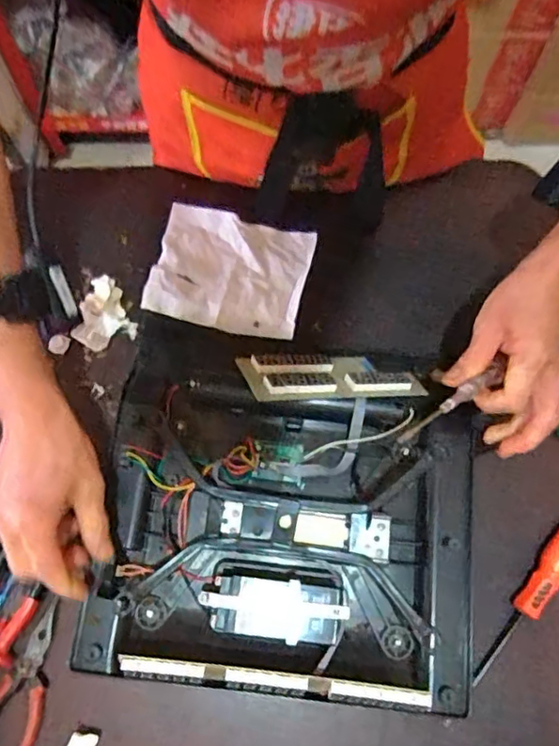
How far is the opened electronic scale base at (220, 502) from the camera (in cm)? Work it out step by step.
Edges: (111, 494), (470, 560)
True size ≈ 33.1 cm
Size in the image = √((470 - 111)² + (560 - 494)²) = 365 px
Focal length ≈ 580 px
Depth = focal length × true size / size in the image = 580 × 33.1 / 365 = 52.6 cm
